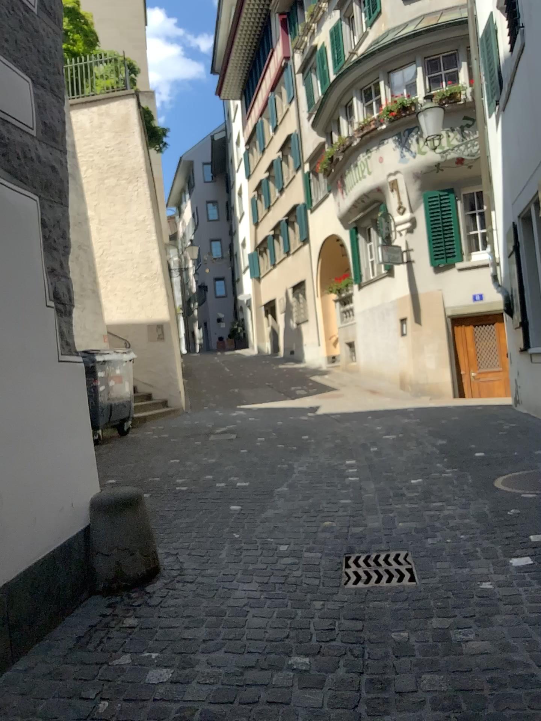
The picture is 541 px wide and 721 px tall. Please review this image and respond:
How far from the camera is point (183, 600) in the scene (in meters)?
2.95

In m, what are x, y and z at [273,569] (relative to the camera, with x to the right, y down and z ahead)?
(0.01, 1.14, 3.29)

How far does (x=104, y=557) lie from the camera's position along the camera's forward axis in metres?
3.12

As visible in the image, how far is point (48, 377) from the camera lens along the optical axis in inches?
117

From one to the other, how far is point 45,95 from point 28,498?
2065mm

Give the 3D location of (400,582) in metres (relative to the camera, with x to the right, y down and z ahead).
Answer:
(0.64, 1.11, 3.01)

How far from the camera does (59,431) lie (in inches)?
120

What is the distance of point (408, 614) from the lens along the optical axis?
8.73ft

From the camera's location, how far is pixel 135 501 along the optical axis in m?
3.29

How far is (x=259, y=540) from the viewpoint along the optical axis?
375 cm

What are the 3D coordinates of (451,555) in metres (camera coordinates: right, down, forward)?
(0.98, 1.08, 3.33)

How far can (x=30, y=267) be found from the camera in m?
2.90

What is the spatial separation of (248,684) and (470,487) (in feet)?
9.42

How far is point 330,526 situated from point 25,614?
1.97 metres

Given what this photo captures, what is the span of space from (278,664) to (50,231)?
232cm

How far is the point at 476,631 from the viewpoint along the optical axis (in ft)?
8.05

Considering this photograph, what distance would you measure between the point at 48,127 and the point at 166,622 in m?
2.54
